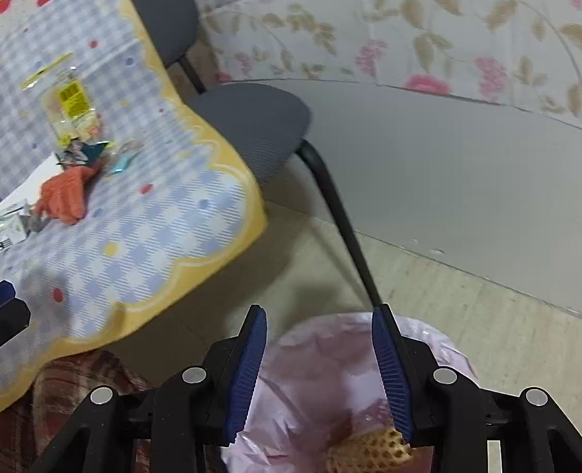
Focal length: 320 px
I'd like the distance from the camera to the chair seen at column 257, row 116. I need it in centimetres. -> 34.0 cm
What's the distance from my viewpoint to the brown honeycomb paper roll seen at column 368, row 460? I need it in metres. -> 0.335 m
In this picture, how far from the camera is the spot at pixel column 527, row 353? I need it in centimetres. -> 47.4 cm
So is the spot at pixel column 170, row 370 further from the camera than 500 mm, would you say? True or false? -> true
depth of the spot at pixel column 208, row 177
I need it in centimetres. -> 28.7 cm
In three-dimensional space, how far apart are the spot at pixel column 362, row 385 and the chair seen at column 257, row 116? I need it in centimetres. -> 37.8 cm
